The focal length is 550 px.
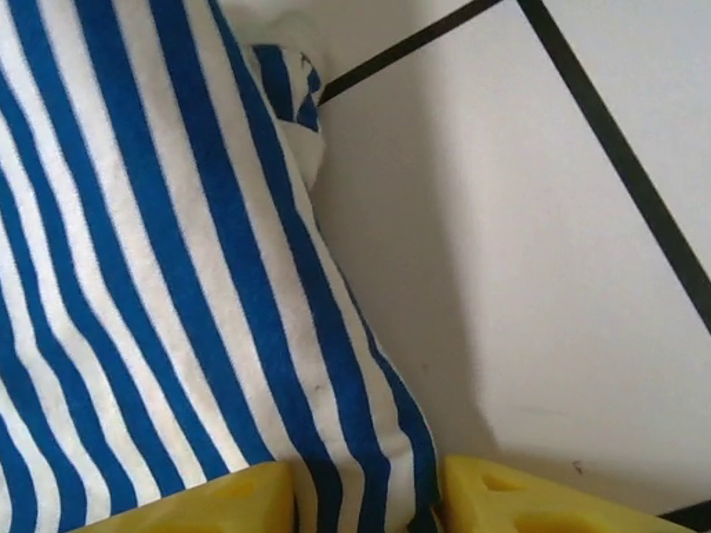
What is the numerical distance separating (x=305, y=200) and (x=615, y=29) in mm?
65

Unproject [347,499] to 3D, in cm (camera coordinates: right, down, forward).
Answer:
(-0.1, 3.7, 8.5)

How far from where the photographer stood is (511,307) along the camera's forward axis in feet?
0.317

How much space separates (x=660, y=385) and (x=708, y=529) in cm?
2.2

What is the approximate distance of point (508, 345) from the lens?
9.5 centimetres

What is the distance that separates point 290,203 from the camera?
0.285 feet

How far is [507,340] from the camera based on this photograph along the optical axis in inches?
3.76

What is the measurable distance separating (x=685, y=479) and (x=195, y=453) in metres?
0.081

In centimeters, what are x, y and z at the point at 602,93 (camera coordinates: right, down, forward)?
(4.5, -3.1, 9.9)

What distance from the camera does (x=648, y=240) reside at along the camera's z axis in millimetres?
91

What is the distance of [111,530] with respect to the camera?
0.066 m

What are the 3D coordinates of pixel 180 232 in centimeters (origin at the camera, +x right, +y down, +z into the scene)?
(-2.7, -0.5, 8.4)

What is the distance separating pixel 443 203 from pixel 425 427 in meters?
0.042

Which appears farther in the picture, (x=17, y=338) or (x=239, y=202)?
(x=17, y=338)

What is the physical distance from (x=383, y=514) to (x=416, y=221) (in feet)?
0.175

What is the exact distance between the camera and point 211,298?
0.280ft

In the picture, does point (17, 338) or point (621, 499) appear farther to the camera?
point (17, 338)

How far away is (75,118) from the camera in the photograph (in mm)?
84

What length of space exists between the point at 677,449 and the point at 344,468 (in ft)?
0.170

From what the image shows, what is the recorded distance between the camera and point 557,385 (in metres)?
0.091
